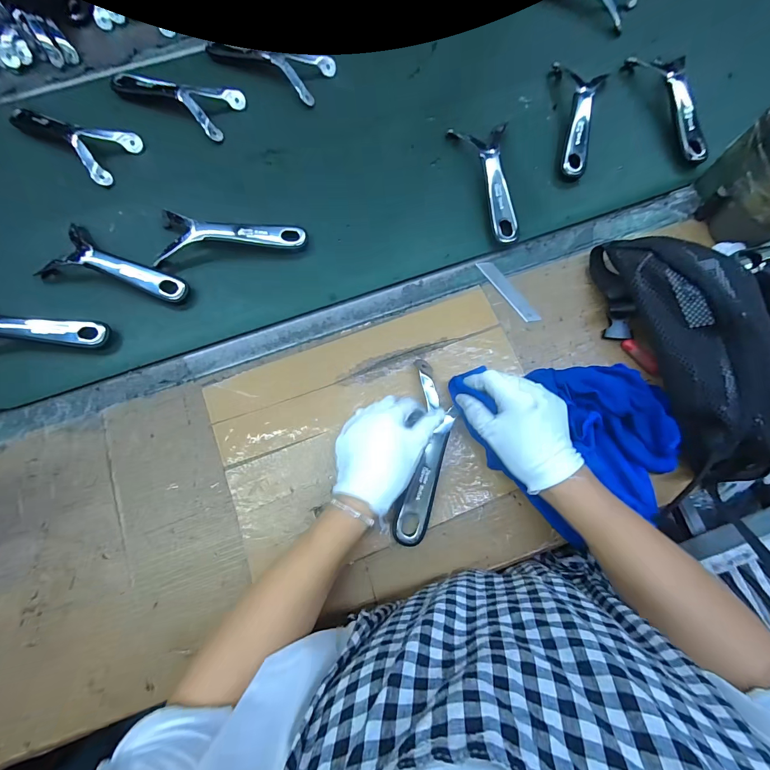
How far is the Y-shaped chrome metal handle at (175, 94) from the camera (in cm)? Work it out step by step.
Edge pixels: (110, 81), (224, 137)
Actual span: about 18.7 cm
Apparent span = sqrt((224 - 110)^2 + (137 - 81)^2) = 127 px
Focal length: about 350 px
Distance = focal length * actual span / apparent span = 350 * 18.7 / 127 = 51.5 cm
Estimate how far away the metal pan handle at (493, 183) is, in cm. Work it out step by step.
Edge pixels: (497, 126), (511, 244)
Actual span: about 15.9 cm
Apparent span = sqrt((511 - 497)^2 + (244 - 126)^2) = 119 px
Distance = focal length * actual span / apparent span = 350 * 15.9 / 119 = 46.8 cm
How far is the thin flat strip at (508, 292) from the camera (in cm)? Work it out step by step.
Edge pixels: (481, 261), (535, 322)
Actual span: about 10.2 cm
Apparent span = sqrt((535 - 481)^2 + (322 - 261)^2) = 81 px
Distance = focal length * actual span / apparent span = 350 * 10.2 / 81 = 44.1 cm
